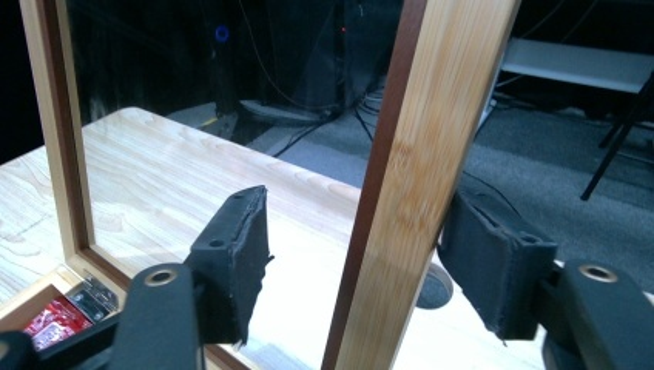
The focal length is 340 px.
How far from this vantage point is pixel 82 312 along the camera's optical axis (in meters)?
0.211

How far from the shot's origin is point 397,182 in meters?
0.083

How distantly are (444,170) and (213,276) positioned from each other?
0.059 m

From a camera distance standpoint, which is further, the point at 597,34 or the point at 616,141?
the point at 597,34

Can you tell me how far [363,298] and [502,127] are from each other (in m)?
1.831

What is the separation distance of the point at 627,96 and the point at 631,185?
59.2 centimetres

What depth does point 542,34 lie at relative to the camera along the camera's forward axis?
1544mm

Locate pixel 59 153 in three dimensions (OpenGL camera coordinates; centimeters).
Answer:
(-15.4, 1.8, -19.2)

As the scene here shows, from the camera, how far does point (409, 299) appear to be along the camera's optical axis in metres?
0.093

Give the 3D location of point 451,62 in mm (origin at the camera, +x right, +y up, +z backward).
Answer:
(32, 32, -87)

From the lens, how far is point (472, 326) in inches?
10.49

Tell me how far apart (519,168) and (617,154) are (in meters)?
0.473

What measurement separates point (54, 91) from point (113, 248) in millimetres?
100

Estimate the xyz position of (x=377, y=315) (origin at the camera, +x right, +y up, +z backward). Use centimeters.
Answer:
(1.4, -3.7, -9.4)

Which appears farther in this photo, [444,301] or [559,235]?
[559,235]

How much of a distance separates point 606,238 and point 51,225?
148.0 cm

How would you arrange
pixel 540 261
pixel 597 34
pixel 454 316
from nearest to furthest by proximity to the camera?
pixel 540 261 < pixel 454 316 < pixel 597 34

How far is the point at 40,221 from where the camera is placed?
1.207 ft

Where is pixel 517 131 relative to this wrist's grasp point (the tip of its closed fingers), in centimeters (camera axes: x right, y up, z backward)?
(92.8, 26.7, -152.5)

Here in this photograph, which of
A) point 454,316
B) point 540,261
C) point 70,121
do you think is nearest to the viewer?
point 540,261

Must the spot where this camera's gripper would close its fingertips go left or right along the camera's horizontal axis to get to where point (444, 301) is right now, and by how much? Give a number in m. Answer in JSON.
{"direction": "right", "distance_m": 0.092}

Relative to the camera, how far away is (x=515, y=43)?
152.1cm

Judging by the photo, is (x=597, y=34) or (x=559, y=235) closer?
(x=559, y=235)

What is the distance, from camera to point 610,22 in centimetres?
140.9

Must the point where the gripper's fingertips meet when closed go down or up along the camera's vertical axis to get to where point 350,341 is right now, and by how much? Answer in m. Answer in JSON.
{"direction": "down", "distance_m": 0.040}

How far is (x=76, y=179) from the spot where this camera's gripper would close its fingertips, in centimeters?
18.5

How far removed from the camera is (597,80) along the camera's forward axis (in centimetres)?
142.9
